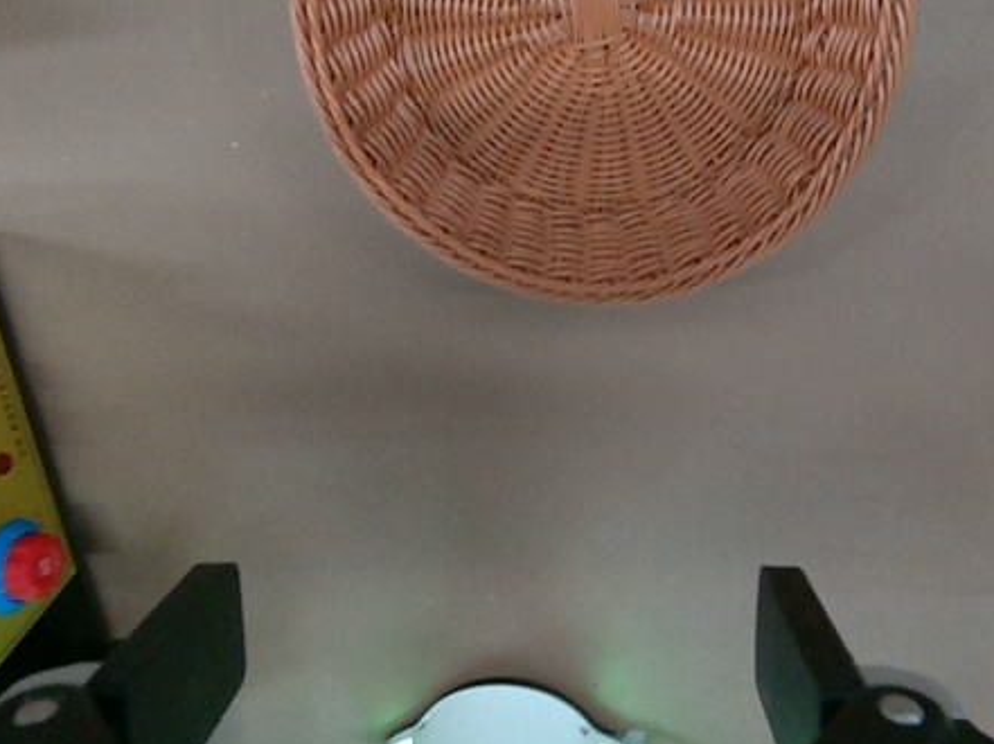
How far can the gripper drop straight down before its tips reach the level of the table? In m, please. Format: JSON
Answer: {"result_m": 0.356}
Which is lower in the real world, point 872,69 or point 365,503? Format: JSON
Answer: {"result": "point 365,503"}
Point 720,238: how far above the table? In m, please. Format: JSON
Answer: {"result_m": 0.044}
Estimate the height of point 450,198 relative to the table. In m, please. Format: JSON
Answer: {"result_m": 0.034}
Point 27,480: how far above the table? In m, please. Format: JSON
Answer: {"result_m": 0.034}
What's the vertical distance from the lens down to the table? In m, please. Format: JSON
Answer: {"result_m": 0.484}
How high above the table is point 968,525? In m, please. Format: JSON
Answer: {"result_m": 0.000}
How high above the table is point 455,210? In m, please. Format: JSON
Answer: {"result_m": 0.038}
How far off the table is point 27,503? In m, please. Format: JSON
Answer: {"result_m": 0.041}
